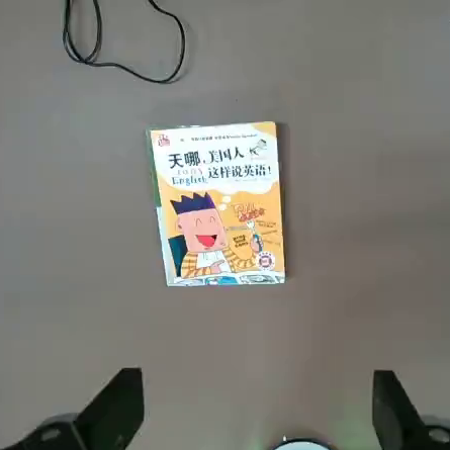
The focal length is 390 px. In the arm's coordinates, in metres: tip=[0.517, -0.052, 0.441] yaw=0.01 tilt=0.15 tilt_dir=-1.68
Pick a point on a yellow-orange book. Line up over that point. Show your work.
Yellow-orange book: at (219, 204)
Spot straight below the gripper: (285, 201)
Error right in the image ≈ -0.096 m
Error up in the image ≈ -0.002 m
Image right, in the arm's axes = (cos(yaw), sin(yaw)) = (cos(0.01), sin(0.01)) = (1.000, 0.010)
Image up, in the arm's axes = (-sin(yaw), cos(yaw)) = (-0.010, 1.000)
Move = error right × image right + error up × image up = -0.096 × (1.000, 0.010) + (-0.002) × (-0.010, 1.000) = (-0.096, -0.003) m
Target = tip + move = (0.517, -0.052) + (-0.096, -0.003) = (0.421, -0.055) m
Length of the move = √((-0.096)² + (-0.003)²) = 0.096 m
Lined up already (within 0.02 m)? 0.096 ≥ 0.02, so no
